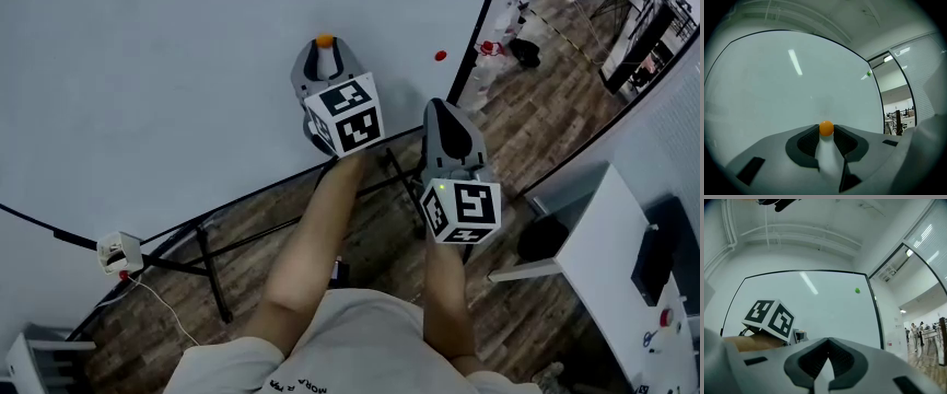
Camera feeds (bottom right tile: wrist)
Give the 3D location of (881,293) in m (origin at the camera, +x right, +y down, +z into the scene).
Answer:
(1.752, -0.111, 1.819)

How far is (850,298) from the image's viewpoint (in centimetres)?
34.8

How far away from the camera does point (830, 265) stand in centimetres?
165.6

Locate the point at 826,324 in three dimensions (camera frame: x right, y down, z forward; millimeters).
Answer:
(2, 121, 280)

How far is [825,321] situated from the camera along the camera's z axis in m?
0.288

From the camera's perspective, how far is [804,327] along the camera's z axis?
0.275m

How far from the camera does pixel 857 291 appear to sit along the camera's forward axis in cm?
36.8

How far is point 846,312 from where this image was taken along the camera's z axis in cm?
30.7

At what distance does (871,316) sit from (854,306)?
10.1 centimetres

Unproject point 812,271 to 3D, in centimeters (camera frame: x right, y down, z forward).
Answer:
(-8.9, -16.7, 45.7)

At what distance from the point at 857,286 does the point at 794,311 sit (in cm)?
38.0

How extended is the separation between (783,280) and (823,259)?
1572 mm

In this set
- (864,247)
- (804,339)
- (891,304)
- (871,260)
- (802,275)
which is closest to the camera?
(804,339)

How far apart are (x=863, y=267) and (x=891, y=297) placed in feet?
5.683

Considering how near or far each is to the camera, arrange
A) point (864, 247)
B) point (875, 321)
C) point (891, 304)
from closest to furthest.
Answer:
point (875, 321)
point (864, 247)
point (891, 304)

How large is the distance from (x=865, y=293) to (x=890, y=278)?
3201 millimetres

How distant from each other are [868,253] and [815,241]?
1.324 meters

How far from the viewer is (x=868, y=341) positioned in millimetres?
231

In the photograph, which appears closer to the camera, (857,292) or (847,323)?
(847,323)

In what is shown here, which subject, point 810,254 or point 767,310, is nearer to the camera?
point 767,310

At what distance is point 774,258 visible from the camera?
4.204 ft

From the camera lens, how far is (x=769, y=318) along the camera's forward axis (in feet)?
0.286

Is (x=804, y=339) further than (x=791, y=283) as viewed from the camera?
No
